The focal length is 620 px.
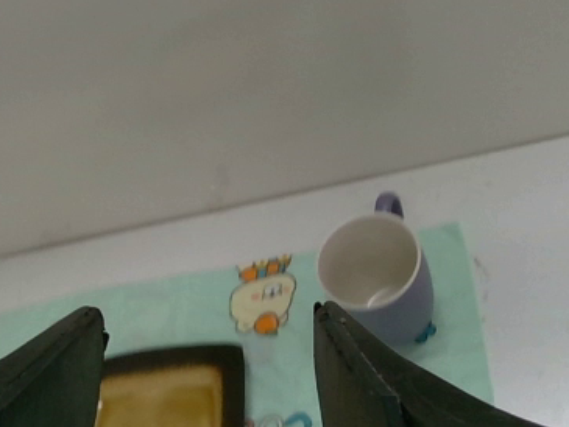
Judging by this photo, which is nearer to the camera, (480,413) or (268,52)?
(480,413)

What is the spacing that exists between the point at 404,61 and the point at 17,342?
1.727 ft

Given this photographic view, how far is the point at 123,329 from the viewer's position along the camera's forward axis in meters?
0.646

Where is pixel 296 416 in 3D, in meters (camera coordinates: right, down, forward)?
(0.010, 0.173, 0.521)

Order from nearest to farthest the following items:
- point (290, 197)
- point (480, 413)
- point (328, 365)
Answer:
1. point (480, 413)
2. point (328, 365)
3. point (290, 197)

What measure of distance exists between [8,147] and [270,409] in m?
0.371

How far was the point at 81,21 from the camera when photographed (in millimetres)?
488

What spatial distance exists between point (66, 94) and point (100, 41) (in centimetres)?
7.7

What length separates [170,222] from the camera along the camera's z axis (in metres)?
0.712

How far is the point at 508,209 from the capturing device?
0.561m

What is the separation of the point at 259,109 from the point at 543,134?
0.260 meters

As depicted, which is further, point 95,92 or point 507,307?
point 95,92

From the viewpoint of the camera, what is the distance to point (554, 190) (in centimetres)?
55.6

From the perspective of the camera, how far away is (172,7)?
0.478 metres

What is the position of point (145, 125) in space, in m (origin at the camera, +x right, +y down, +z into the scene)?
(-0.134, -0.084, 0.586)

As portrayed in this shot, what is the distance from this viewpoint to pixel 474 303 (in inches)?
20.60

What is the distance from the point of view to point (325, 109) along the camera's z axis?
1.863 ft

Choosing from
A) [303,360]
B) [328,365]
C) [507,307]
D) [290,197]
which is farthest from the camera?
[290,197]

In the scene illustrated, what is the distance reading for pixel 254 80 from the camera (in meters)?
0.539

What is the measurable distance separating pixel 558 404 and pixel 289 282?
0.826ft

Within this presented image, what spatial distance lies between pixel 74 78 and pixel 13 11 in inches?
3.04

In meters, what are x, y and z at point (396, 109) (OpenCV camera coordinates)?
(0.099, -0.092, 0.565)
